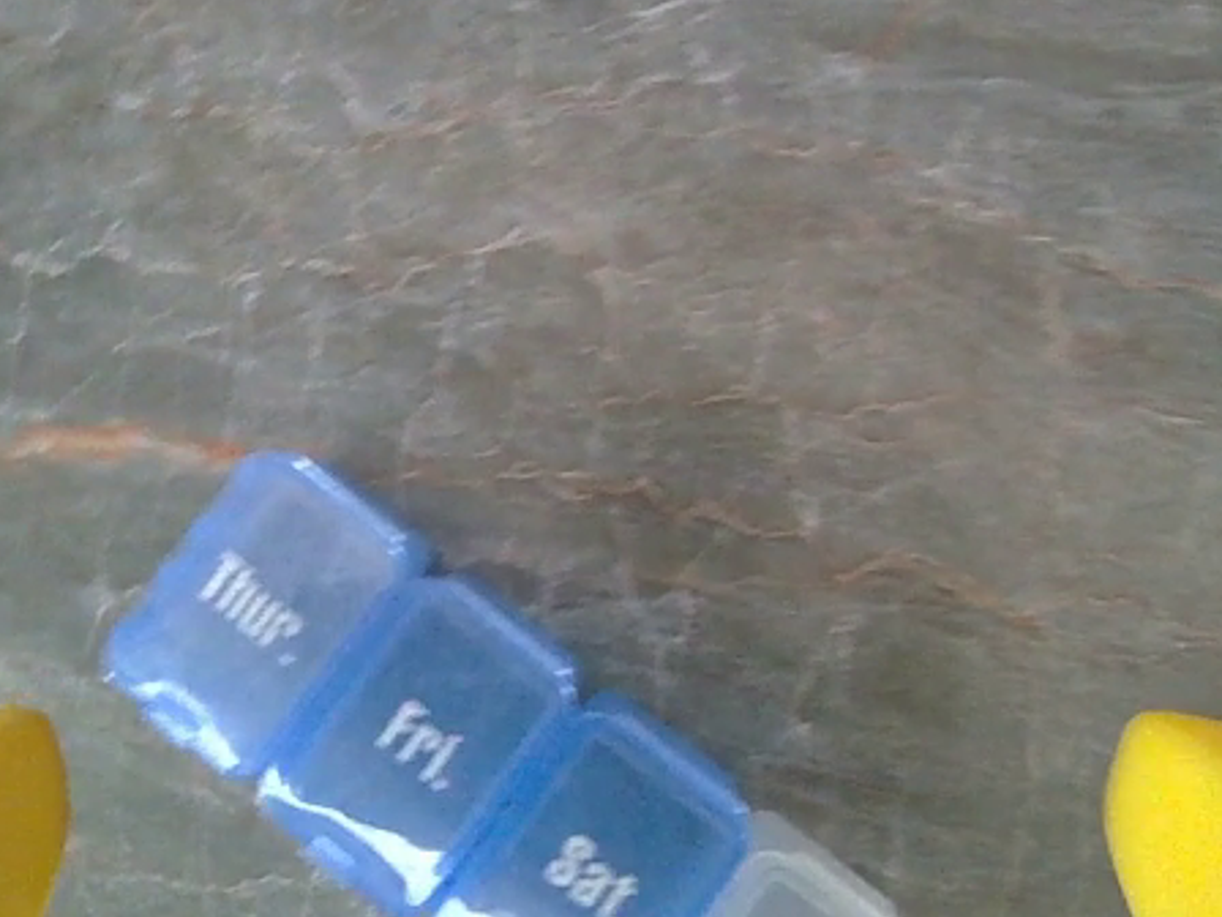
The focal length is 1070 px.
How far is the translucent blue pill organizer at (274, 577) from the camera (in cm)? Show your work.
True size ≈ 4.1 cm
Edge pixels: (165, 734), (350, 491)
Size in pixels = √((350 − 165)² + (734 − 491)²) = 305 px
Distance = focal length × true size / size in pixels = 1070 × 4.1 / 305 = 14.4 cm
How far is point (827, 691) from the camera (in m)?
0.16
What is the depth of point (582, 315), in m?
0.17
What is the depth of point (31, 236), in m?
0.18
